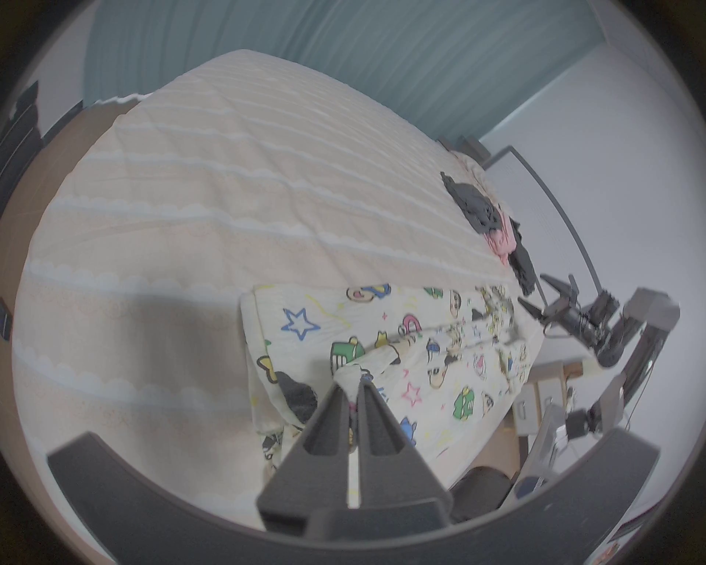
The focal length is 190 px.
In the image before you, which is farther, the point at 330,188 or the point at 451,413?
the point at 330,188

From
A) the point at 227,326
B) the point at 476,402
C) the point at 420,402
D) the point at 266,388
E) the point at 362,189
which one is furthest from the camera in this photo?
the point at 362,189

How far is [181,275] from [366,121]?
25.52 inches

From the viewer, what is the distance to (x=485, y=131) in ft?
4.291

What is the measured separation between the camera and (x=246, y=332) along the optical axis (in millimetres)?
121

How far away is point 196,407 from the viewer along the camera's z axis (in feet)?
0.295

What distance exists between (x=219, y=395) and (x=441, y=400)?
0.214 m

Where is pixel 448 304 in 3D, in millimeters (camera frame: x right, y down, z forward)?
(144, 33, 265)

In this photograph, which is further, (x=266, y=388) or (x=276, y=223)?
(x=276, y=223)

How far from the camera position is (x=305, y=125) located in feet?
0.975

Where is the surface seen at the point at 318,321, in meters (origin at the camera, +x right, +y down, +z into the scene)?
(-0.025, 0.029, 0.139)

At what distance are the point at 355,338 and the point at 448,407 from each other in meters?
0.155

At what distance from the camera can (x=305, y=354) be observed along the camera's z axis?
0.120 metres

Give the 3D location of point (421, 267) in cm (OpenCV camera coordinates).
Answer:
(10.7, -2.3, 28.2)

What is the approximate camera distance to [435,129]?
132.1 cm

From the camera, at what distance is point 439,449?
16.1 centimetres

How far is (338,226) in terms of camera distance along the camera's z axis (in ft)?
0.737

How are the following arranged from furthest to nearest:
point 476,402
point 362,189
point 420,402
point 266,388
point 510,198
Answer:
point 510,198, point 362,189, point 476,402, point 420,402, point 266,388

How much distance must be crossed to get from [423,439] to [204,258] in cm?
26.7

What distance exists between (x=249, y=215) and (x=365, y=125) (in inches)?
20.01

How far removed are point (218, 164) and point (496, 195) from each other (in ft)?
4.848

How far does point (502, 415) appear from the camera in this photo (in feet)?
0.834

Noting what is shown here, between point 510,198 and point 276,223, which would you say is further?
point 510,198
